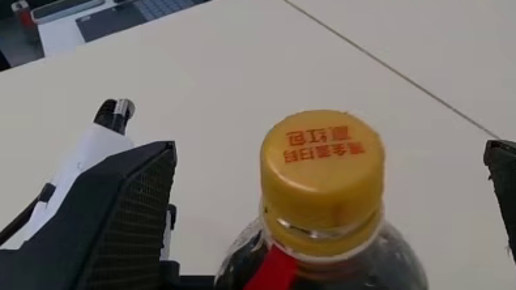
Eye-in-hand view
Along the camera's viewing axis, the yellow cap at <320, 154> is 0.104 m out.
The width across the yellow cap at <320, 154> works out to 0.024 m.
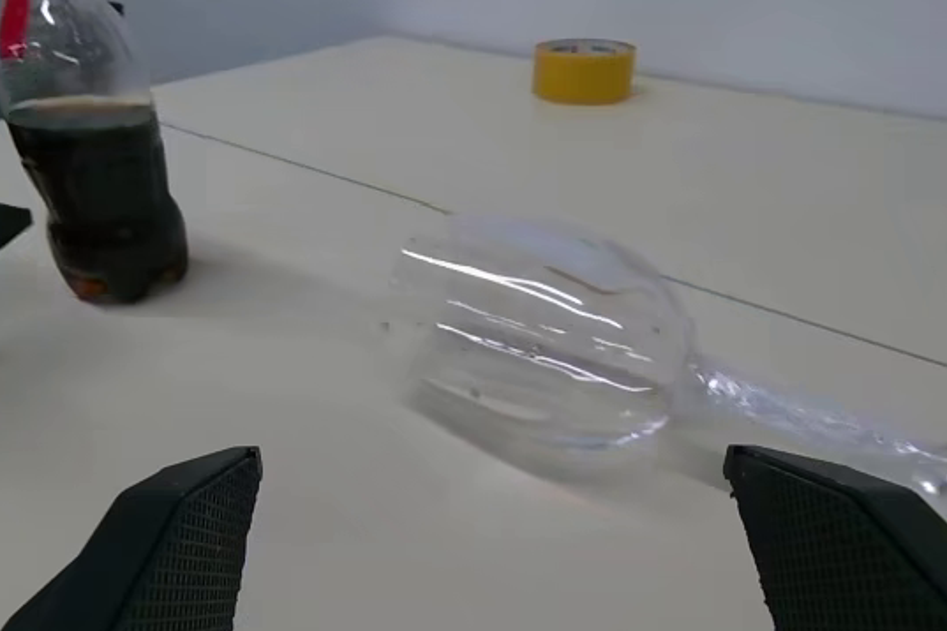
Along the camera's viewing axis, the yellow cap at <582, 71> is 0.561 m out.
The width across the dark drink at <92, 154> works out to 0.051 m.
